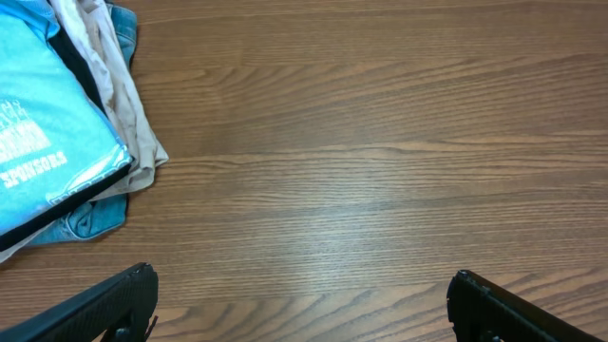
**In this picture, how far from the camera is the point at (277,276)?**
about 12.5 in

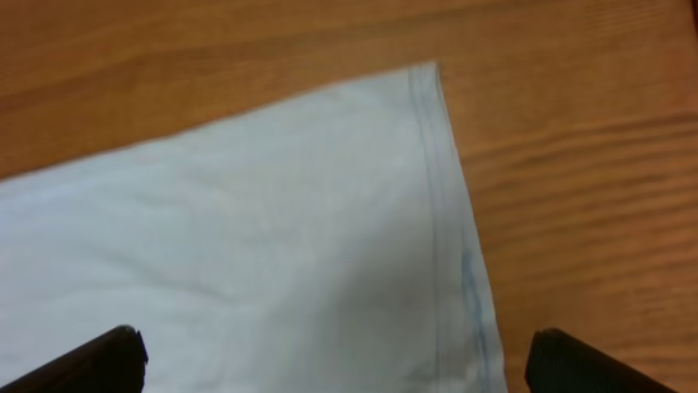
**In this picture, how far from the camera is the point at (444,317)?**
about 9.3 in

